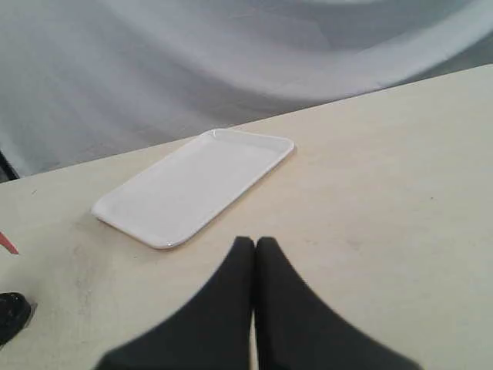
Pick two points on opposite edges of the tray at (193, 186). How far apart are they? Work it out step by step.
Physical span ≈ 26.0 cm
Edge pixels: (123, 232), (272, 136)
Span in pixels = √((272 - 123)² + (232 - 136)²) = 177 px
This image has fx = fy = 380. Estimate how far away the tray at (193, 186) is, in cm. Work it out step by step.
Distance = focal length × physical span / span in pixels = 380 × 26.0 / 177 = 55.8 cm
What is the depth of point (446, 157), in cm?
45.7
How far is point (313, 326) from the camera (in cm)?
6.9
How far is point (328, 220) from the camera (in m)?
0.410
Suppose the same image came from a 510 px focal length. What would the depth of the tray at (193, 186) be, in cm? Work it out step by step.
Distance = focal length × physical span / span in pixels = 510 × 26.0 / 177 = 74.9 cm
